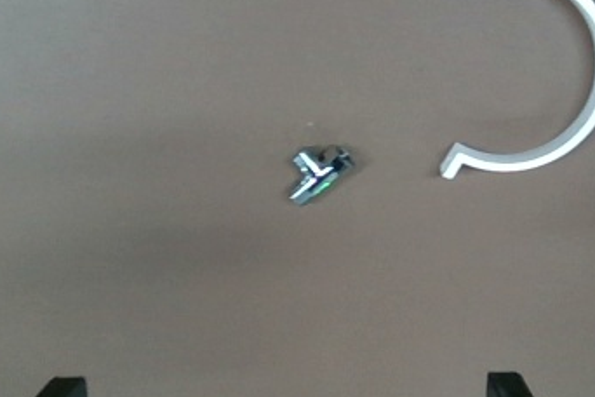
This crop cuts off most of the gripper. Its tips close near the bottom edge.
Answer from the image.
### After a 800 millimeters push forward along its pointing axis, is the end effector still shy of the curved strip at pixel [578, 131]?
no

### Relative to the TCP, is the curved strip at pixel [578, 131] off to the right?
yes

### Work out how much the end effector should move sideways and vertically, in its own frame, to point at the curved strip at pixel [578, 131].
right by 201 millimeters, then up by 33 millimeters

